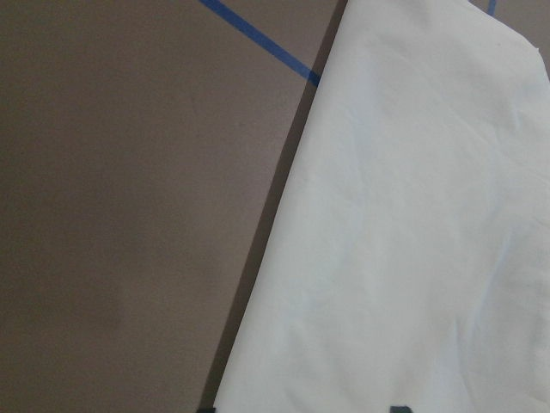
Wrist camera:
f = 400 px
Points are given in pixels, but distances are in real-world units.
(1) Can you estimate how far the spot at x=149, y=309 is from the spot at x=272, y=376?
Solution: I'd say 8.7 centimeters.
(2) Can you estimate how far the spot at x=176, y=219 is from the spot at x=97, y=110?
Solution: I'd say 7.6 centimeters.
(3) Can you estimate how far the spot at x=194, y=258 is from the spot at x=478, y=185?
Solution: I'd say 27.0 centimeters.
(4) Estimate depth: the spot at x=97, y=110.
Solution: That's 22.5 centimeters.
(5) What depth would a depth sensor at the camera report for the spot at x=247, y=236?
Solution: The depth is 25.6 centimeters.
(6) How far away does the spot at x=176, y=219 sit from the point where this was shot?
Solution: That's 23.6 centimeters.
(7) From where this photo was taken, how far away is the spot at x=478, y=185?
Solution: About 36.4 centimeters.
